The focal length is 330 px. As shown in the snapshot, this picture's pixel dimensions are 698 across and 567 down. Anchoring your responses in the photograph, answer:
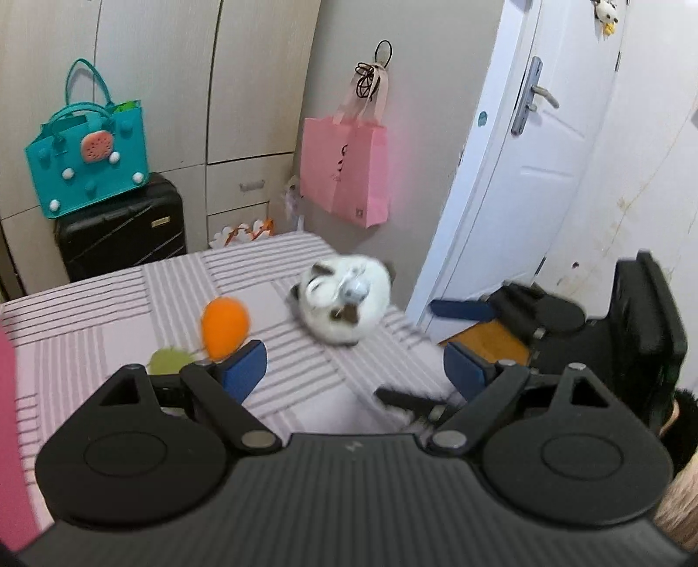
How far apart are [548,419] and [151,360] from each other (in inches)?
8.93

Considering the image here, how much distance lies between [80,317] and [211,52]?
832mm

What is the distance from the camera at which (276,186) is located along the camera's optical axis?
1165 mm

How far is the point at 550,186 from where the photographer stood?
1005 millimetres

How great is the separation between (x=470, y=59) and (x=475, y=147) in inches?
8.02

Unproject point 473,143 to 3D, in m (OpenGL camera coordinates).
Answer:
(0.265, 0.277, -0.646)

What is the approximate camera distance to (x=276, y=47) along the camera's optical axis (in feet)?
2.72

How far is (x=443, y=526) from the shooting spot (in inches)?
1.41

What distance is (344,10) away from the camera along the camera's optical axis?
0.79 metres

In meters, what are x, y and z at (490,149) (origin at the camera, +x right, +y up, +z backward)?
(0.328, 0.284, -0.690)

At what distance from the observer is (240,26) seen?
0.71 meters

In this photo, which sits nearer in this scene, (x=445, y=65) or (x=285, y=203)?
(x=445, y=65)

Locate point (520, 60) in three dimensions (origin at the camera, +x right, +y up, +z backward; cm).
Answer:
(38.5, 48.0, -56.2)

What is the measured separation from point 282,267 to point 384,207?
540mm

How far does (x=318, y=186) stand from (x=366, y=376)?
2.532 feet

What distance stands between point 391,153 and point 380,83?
7.47 inches

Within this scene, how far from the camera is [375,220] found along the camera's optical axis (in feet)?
2.79

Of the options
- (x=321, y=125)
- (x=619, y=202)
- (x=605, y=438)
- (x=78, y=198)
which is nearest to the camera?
(x=605, y=438)

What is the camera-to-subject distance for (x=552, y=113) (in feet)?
2.47

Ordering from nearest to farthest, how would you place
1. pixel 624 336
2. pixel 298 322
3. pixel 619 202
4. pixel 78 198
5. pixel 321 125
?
1. pixel 624 336
2. pixel 298 322
3. pixel 78 198
4. pixel 321 125
5. pixel 619 202

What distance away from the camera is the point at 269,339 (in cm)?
26.8

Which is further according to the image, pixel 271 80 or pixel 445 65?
pixel 271 80
